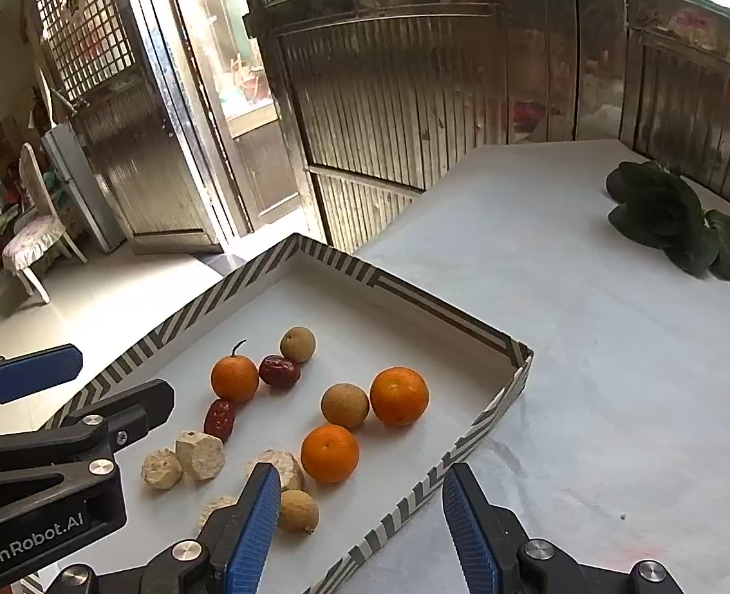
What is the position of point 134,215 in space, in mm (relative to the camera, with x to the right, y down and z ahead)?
(-1367, -552, 2086)

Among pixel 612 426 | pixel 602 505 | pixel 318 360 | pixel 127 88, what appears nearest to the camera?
pixel 602 505

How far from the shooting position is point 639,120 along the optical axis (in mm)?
448

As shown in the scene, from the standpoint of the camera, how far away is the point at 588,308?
27.6cm

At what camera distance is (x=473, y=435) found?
0.186 meters

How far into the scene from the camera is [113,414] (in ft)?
0.367

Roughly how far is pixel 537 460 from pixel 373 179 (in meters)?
0.889

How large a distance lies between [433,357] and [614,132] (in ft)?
1.666

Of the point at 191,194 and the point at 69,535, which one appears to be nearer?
the point at 69,535

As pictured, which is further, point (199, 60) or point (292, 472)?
point (199, 60)

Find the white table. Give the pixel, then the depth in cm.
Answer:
[641, 431], 19.3 cm

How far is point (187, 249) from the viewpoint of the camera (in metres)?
2.043

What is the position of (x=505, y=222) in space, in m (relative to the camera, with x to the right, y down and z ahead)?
(0.139, -0.078, 0.376)

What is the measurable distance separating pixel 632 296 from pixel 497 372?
157mm

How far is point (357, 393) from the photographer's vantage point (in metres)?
0.220

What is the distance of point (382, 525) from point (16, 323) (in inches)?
123.31

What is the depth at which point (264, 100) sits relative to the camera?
181.1 cm

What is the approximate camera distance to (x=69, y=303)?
78.62 inches
